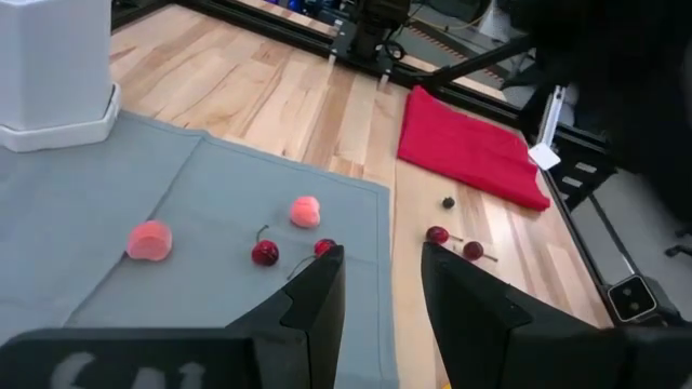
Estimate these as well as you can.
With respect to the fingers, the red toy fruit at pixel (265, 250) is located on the left.
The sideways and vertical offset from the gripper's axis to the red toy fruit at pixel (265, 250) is 84 mm left and 91 mm down.
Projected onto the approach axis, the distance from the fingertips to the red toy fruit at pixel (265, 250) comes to 174 mm.
